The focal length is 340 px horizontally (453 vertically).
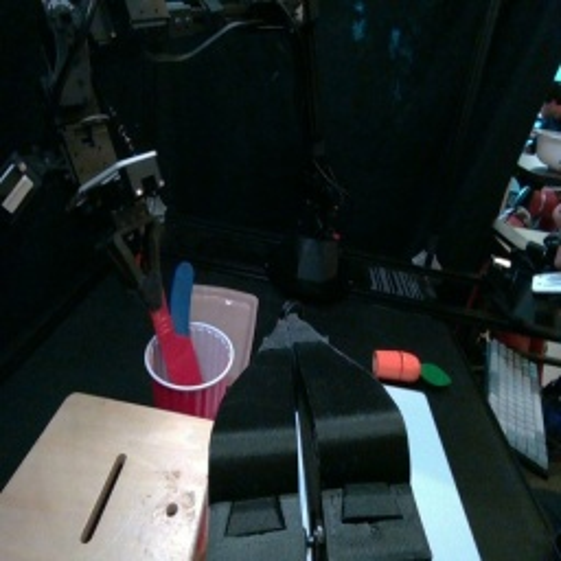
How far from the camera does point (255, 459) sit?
70 millimetres

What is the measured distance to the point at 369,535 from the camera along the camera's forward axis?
0.065m

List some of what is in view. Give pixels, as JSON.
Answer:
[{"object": "red toy knife", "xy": [182, 360]}]

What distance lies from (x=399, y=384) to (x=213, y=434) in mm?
517

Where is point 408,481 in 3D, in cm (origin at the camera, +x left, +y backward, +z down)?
(-2.7, -7.2, 3.2)

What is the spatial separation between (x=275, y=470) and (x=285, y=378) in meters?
0.025

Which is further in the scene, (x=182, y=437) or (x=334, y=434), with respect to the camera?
(x=182, y=437)

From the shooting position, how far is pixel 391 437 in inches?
2.83

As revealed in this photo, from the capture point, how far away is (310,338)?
0.401 ft

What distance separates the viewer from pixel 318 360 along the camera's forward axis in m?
0.104

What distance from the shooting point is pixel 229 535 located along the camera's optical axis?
2.61 inches

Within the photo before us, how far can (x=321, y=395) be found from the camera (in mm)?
89

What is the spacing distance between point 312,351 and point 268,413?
1.34 inches

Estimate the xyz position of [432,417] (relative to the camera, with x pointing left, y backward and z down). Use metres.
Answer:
(-0.224, -0.499, 0.151)

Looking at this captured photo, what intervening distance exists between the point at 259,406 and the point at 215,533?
0.023 m

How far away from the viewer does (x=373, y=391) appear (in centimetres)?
8.6

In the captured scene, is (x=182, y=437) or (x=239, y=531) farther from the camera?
(x=182, y=437)
